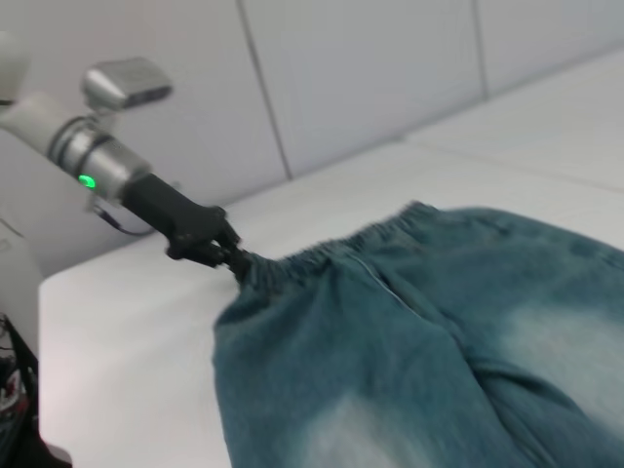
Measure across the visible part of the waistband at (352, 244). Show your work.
Actual size ≈ 19.1 cm
Edges: (245, 276), (425, 223)
Apparent size = √((425 - 245)² + (276 - 223)²) = 188 px
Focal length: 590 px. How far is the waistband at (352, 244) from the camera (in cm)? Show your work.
Distance from the camera = focal length × actual size / apparent size = 590 × 19.1 / 188 = 59.9 cm
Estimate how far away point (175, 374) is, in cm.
51.5
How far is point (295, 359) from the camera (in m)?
0.479
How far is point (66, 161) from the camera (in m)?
0.555
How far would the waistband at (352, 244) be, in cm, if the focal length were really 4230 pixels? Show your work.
Distance from the camera = focal length × actual size / apparent size = 4230 × 19.1 / 188 = 429.8 cm
